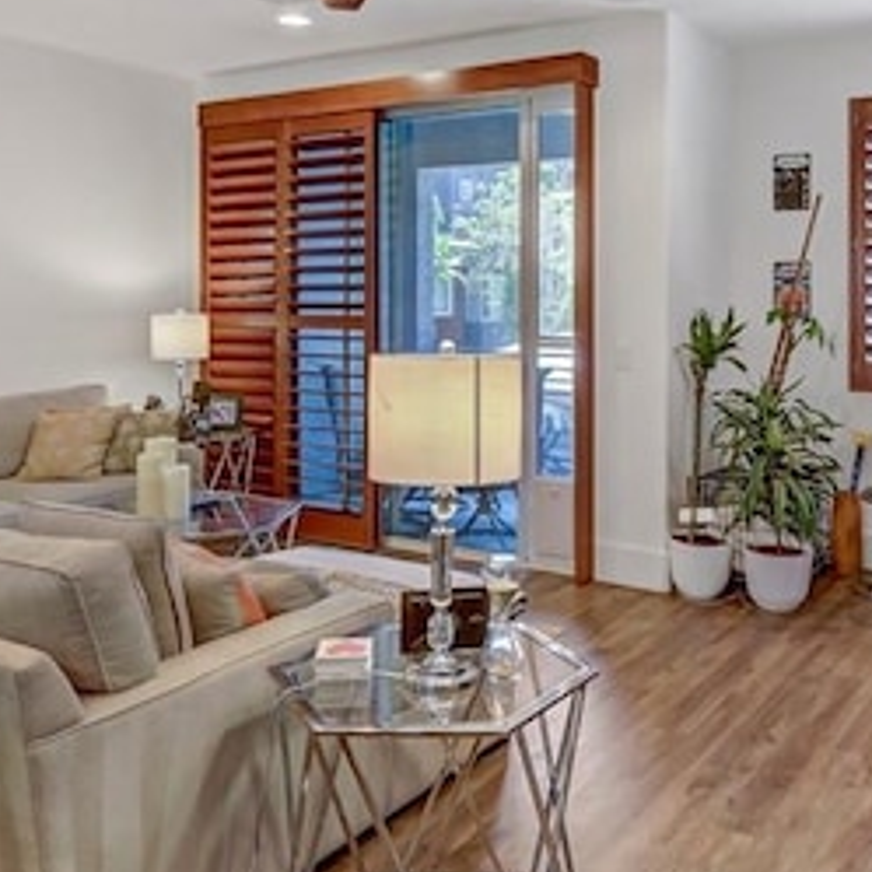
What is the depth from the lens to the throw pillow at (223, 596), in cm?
244.5
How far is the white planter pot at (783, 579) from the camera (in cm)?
459.8
